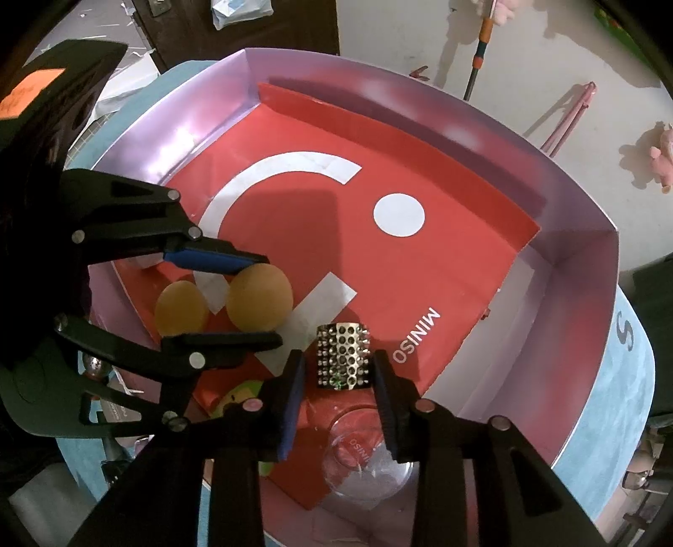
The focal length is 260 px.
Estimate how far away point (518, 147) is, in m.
0.10
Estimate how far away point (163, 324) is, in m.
0.12
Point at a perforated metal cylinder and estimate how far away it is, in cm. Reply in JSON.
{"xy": [343, 356], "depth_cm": 11.3}
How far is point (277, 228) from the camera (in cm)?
15.9
